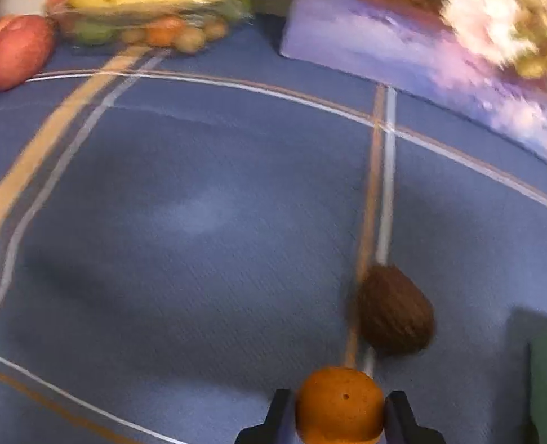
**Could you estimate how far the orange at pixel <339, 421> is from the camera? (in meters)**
0.100m

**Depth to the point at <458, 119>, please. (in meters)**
0.271m

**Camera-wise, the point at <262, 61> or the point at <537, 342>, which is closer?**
the point at <537, 342>

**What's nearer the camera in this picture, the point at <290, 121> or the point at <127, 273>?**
the point at <127, 273>

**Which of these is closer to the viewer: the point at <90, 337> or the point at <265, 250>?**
the point at <90, 337>

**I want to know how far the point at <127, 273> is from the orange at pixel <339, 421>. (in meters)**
0.119m

